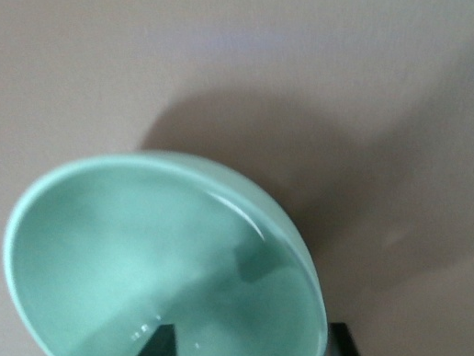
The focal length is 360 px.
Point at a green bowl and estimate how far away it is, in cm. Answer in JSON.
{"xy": [136, 249], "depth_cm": 17.7}
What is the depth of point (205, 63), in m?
0.152
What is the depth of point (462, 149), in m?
0.150
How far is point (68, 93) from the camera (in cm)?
16.7
